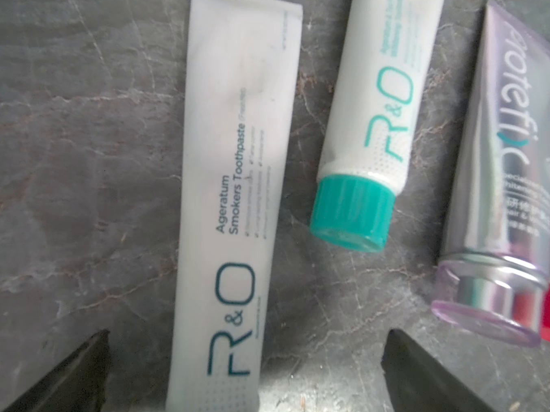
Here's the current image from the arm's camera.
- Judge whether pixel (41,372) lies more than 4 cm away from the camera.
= Yes.
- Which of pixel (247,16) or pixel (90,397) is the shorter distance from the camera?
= pixel (90,397)
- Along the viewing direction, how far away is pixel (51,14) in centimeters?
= 9.1
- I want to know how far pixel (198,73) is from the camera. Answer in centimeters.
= 10.1
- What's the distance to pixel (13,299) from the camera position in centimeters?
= 8.3
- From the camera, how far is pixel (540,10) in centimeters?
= 17.4
